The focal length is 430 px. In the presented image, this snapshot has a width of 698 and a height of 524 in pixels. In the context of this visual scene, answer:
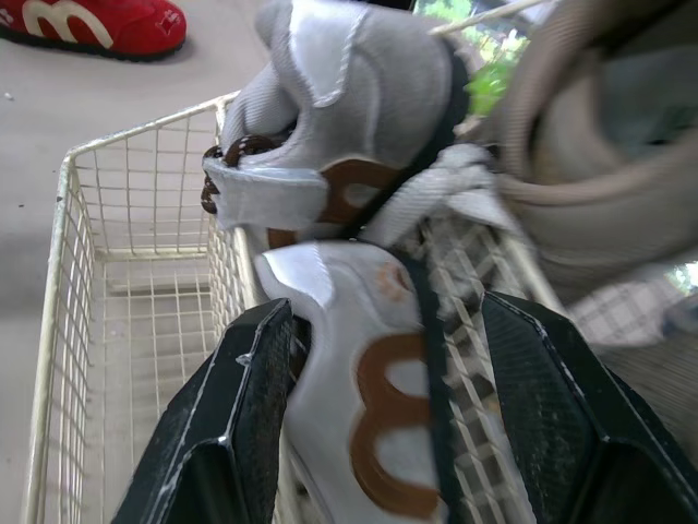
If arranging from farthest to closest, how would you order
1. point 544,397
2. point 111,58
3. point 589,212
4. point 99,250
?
1. point 111,58
2. point 99,250
3. point 589,212
4. point 544,397

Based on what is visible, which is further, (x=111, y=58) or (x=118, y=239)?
(x=111, y=58)

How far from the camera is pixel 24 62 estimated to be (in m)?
0.357

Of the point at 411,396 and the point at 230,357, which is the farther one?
the point at 411,396

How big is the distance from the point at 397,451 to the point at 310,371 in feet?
0.111

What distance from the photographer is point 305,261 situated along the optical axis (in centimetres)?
13.4

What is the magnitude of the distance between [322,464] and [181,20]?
450 mm

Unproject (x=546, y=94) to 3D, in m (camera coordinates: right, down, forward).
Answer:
(0.059, -0.050, 0.124)

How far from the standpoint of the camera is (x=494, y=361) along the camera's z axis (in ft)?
0.315

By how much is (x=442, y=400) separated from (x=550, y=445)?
0.225 ft

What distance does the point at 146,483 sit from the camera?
0.057m

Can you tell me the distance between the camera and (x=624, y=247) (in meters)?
0.115

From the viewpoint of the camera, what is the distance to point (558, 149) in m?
0.122

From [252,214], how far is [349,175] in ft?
0.109

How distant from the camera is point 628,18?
111mm

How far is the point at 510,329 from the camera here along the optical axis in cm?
8.6

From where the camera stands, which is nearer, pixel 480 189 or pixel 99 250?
pixel 480 189

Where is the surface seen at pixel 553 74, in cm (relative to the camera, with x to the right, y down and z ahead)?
(5.9, -5.5, 12.2)

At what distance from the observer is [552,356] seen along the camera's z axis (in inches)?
2.77

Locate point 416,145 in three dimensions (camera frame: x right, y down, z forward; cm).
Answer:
(2.2, -3.8, 13.6)

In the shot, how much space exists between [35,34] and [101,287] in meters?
0.259

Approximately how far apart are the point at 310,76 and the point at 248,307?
6.8 cm

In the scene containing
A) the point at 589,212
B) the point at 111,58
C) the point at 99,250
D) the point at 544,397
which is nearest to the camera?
the point at 544,397
